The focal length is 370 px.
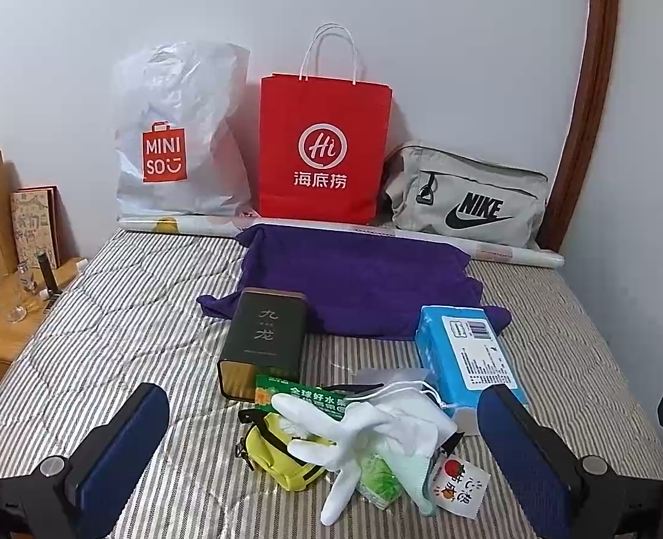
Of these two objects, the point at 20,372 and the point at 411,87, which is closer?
the point at 20,372

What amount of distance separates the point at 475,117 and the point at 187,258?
2.156 ft

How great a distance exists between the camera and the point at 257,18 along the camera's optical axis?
59.1 cm

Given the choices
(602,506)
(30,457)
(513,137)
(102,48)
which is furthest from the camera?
(513,137)

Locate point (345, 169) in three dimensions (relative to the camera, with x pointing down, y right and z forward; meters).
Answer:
(-0.182, 0.026, 0.659)

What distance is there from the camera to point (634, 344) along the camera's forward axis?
1.821ft

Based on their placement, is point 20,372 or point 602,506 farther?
point 20,372

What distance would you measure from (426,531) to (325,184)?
0.575m

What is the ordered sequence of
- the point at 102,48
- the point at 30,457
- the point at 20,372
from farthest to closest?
the point at 102,48 → the point at 20,372 → the point at 30,457

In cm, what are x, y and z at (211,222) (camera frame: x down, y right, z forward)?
(-8.3, -21.0, 62.1)

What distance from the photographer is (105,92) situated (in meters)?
0.632

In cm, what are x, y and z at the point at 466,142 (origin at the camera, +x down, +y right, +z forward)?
(-28.6, 30.2, 75.6)

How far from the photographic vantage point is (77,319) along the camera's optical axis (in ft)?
1.386

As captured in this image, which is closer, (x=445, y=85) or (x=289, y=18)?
(x=289, y=18)

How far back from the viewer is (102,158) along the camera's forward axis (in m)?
0.714

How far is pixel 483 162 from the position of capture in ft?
2.182

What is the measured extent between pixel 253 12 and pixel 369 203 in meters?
0.453

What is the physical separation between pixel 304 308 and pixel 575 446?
379 mm

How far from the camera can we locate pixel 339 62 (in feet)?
2.147

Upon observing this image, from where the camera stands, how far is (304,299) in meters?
0.427

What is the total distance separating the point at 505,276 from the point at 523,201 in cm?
16.5

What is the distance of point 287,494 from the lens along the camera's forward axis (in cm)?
28.6

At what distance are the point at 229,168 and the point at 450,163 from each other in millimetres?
411
